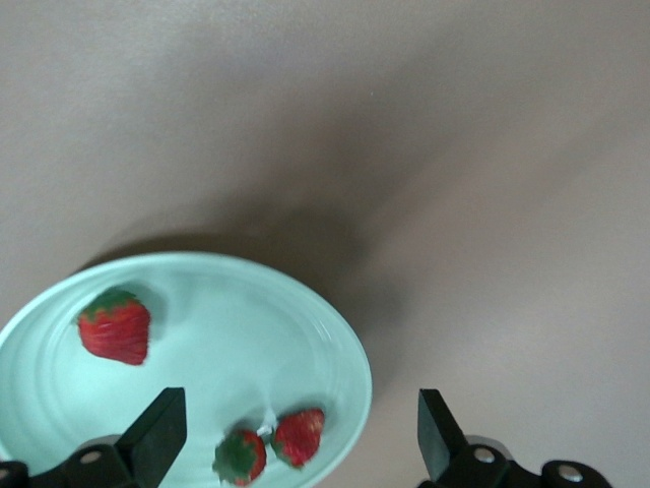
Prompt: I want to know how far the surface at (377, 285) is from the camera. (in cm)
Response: Approx. 22.9 cm.

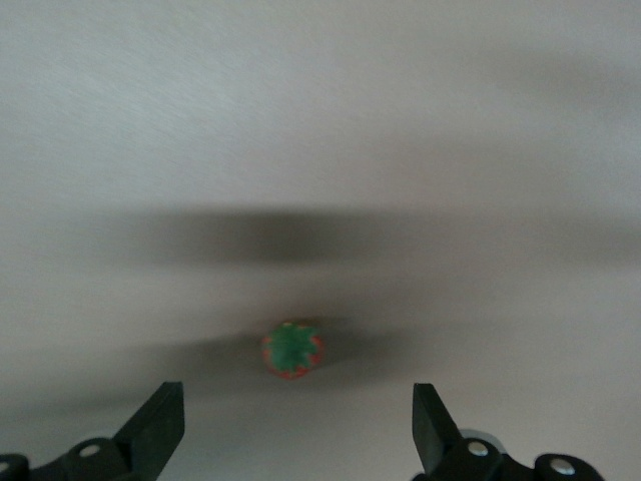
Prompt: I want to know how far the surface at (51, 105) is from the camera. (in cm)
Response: Approx. 17.4 cm.

